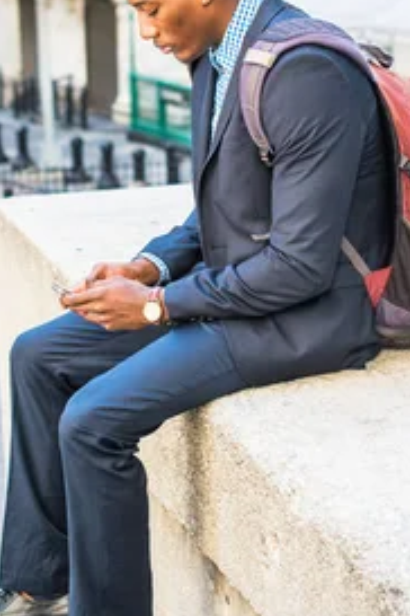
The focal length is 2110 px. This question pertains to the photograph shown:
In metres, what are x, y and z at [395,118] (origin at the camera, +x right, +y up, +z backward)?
(0.45, 0.45, -5.04)

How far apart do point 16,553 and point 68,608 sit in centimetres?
23

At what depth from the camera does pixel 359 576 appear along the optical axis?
155 inches

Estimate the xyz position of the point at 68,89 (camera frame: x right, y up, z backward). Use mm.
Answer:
(-2832, 4538, -43724)

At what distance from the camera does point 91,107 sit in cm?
4584

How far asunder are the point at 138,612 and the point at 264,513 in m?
0.57

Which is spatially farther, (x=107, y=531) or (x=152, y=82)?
(x=152, y=82)

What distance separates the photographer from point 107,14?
1756 inches

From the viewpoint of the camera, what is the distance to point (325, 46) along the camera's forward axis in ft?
16.1

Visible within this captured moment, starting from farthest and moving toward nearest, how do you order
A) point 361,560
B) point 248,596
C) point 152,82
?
point 152,82 > point 248,596 > point 361,560

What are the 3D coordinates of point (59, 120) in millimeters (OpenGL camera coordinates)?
(-3035, 3902, -43977)

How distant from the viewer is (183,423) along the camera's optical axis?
513 centimetres

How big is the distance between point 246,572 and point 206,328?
629 millimetres

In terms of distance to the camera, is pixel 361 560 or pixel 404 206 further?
pixel 404 206

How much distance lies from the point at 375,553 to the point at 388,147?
1.44m

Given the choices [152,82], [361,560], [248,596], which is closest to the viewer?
[361,560]

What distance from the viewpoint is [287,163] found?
4.89 m

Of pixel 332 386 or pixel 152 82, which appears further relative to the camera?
pixel 152 82

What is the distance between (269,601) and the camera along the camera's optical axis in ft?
15.0

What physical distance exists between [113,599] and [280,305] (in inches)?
30.7

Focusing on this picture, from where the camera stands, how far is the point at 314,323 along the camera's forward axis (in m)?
5.05

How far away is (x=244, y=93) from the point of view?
493cm

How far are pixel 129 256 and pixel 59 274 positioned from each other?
26 centimetres
